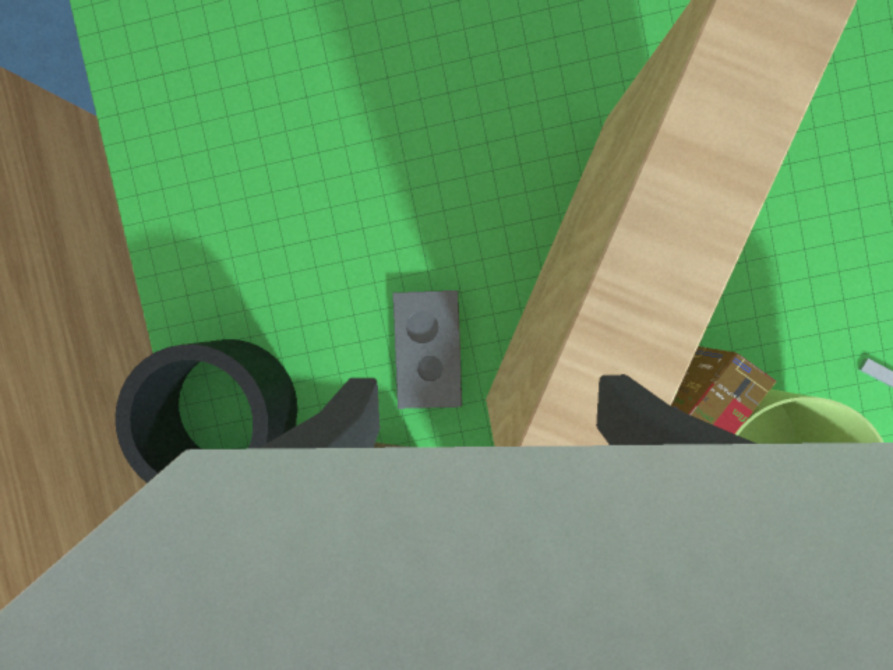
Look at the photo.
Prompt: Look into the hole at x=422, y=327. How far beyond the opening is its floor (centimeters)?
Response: 0.4 cm

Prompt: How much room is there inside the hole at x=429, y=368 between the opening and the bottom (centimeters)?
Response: 0.5 cm

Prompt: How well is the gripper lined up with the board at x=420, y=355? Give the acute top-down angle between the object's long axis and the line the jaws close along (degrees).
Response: 89°

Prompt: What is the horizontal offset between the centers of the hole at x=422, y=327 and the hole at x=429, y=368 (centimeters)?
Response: 2.8 cm

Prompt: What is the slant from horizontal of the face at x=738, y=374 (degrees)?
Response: 0°

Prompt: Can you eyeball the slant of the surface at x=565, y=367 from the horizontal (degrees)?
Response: 0°

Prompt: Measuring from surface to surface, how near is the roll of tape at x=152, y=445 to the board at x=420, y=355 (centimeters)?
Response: 7.2 cm

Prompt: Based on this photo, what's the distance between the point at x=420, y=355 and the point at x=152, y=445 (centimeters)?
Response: 17.9 cm

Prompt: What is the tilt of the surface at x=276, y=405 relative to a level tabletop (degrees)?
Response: 90°

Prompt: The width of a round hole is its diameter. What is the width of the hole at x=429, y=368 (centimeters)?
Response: 1.7 cm

